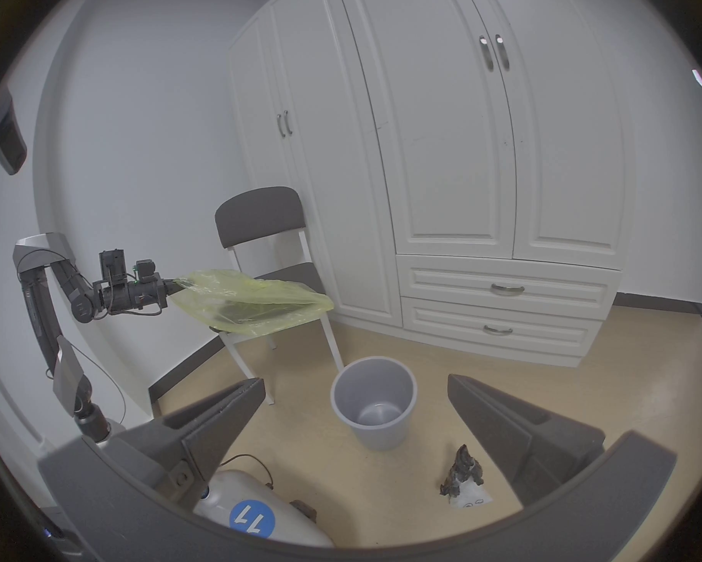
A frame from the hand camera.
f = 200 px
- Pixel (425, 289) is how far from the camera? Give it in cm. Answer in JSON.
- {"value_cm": 73.6}
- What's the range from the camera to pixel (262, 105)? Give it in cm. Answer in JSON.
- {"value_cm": 70.1}
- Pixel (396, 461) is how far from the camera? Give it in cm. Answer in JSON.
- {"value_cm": 46.4}
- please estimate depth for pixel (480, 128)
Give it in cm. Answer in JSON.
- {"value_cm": 39.4}
